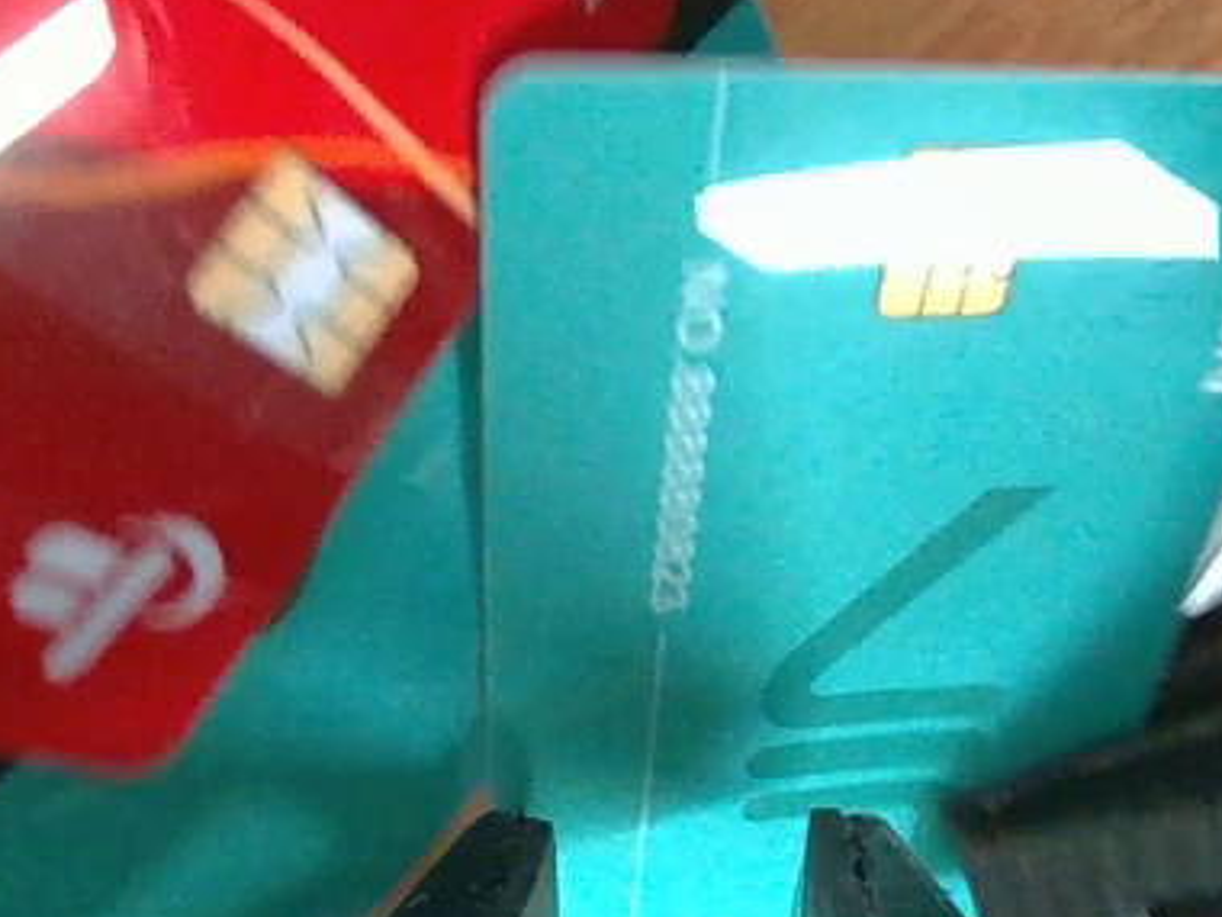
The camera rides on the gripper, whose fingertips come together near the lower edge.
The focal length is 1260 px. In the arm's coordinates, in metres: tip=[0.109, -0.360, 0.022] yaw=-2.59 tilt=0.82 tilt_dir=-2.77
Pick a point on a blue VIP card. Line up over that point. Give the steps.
Blue VIP card: pixel (879, 365)
Where the gripper would land: (619, 831)
Error right in the image ≈ 0.015 m
Error up in the image ≈ 0.041 m
Image right, in the arm's axes = (cos(yaw), sin(yaw)) = (cos(-2.59), sin(-2.59)) = (-0.852, -0.524)
Image up, in the arm's axes = (-sin(yaw), cos(yaw)) = (0.524, -0.852)
Move = error right * image right + error up * image up = 0.015 * (-0.852, -0.524) + 0.041 * (0.524, -0.852) = (0.009, -0.043) m
New position = tip + move = (0.109, -0.360) + (0.009, -0.043) = (0.118, -0.403) m
Distance to move = sqrt(0.009^2 + (-0.043)^2) = 0.044 m
Already lined up (within 0.02 m)? 0.044 >= 0.02, so no
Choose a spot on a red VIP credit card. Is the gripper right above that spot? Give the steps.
Red VIP credit card: pixel (91, 1)
Where the gripper would land: (619, 831)
Error right in the image ≈ -0.024 m
Error up in the image ≈ 0.069 m
Image right, in the arm's axes = (cos(yaw), sin(yaw)) = (cos(-2.59), sin(-2.59)) = (-0.852, -0.524)
Image up, in the arm's axes = (-sin(yaw), cos(yaw)) = (0.524, -0.852)
Move = error right * image right + error up * image up = -0.024 * (-0.852, -0.524) + 0.069 * (0.524, -0.852) = (0.057, -0.046) m
New position = tip + move = (0.109, -0.360) + (0.057, -0.046) = (0.166, -0.406) m
Distance to move = sqrt(0.057^2 + (-0.046)^2) = 0.073 m
Lined up (within 0.02 m)? 0.073 >= 0.02, so no
